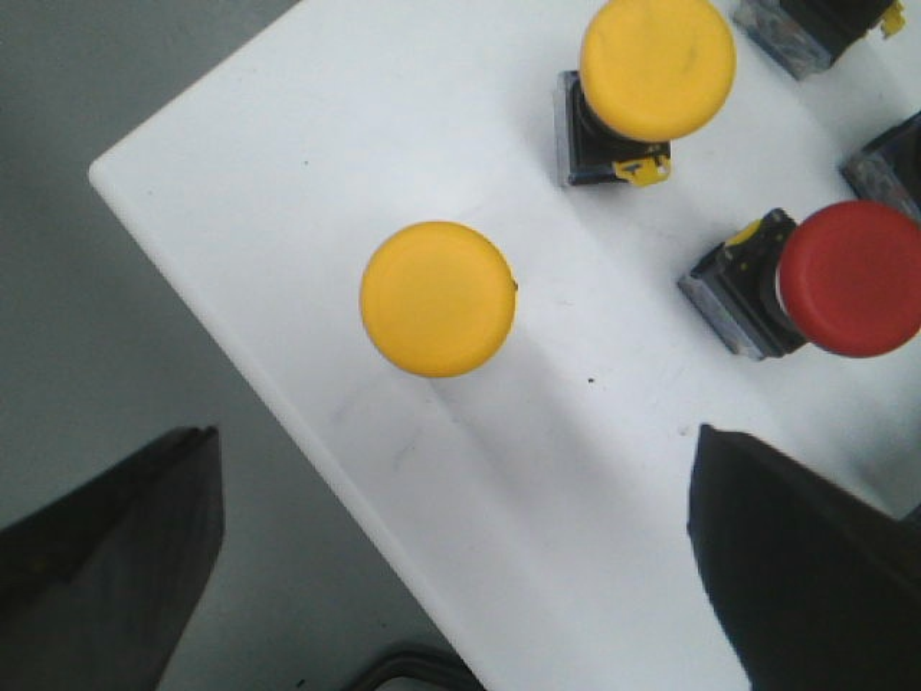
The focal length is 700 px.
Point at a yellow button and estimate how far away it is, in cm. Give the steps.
Position in the image: (439, 287)
Edges: (360, 299), (514, 299)
Size in the image = 514 - 360 = 154 px
Real size ≈ 3.7 cm
Depth = focal length * real size / size in the image = 700 * 3.7 / 154 = 16.8 cm
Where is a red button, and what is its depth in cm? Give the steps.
Position in the image: (849, 279)
Edges: (849, 202), (849, 354)
Size in the image = 354 - 202 = 152 px
Real size ≈ 3.7 cm
Depth = focal length * real size / size in the image = 700 * 3.7 / 152 = 17.0 cm
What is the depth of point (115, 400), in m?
0.956
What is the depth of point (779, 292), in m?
0.177
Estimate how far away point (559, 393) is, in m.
0.242
